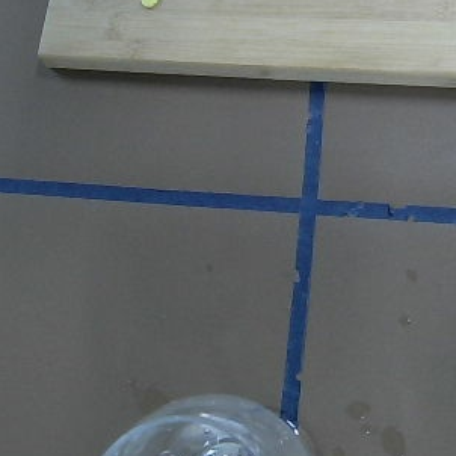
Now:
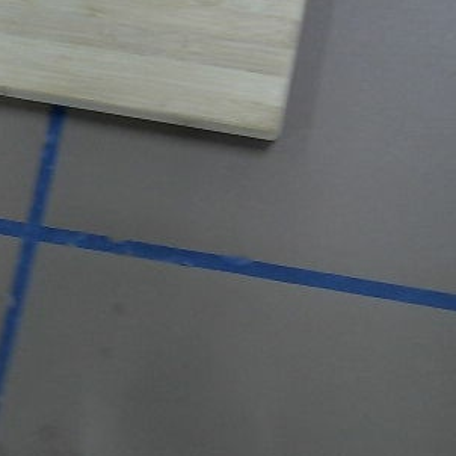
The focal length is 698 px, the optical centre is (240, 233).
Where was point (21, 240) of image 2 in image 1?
[299, 216]
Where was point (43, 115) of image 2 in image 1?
[302, 93]
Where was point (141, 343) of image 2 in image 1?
[441, 308]
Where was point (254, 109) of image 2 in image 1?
out of view
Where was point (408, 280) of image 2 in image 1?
out of view
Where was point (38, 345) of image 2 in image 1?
[331, 318]
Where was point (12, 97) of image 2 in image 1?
[271, 79]
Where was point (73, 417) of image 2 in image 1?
[380, 390]
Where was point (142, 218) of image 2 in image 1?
[421, 182]
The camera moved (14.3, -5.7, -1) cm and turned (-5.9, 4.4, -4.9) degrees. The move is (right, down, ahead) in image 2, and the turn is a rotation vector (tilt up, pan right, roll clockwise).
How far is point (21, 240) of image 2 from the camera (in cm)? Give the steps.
Same point in image 1: (299, 216)
Lens distortion: small
Without the rotation = (299, 216) rotated by (5.9, -4.4, 4.9) degrees = (250, 147)
Shift in x = 250 − 21 = 229 px
Pixels from centre = 250 − 240 = 10 px
Depth = (focal length × move right − pixels from centre × move ahead) / shift = (698 × 14.3 − 10 × (-1)) / 229 = (9981.4 − (-10)) / 229 = 9991.4 / 229 = 43.6 cm
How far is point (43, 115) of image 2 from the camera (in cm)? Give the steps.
Same point in image 1: (302, 93)
Lens distortion: small
Without the rotation = (302, 93) rotated by (5.9, -4.4, 4.9) degrees = (264, 21)
Shift in x = 264 − 43 = 221 px
Pixels from centre = 264 − 240 = 24 px
Depth = (focal length × move right − pixels from centre × move ahead) / shift = (698 × 14.3 − 24 × (-1)) / 221 = (9981.4 − (-24)) / 221 = 10005.4 / 221 = 45.3 cm
